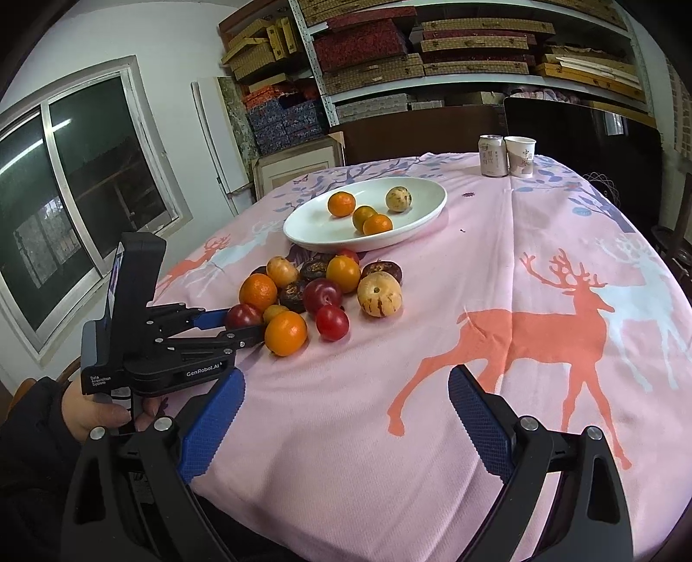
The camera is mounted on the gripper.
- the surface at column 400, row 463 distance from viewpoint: 126 millimetres.
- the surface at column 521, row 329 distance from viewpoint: 180 millimetres.
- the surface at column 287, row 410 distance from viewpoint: 175 millimetres.
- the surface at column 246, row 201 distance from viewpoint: 1615 millimetres.
